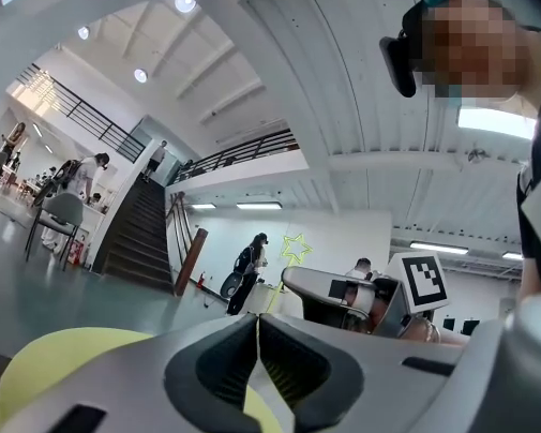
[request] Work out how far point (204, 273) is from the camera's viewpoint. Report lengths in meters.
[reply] Approx. 3.76 m
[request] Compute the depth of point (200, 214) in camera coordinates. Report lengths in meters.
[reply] Approx. 5.15 m
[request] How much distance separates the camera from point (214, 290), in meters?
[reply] Approx. 3.33 m
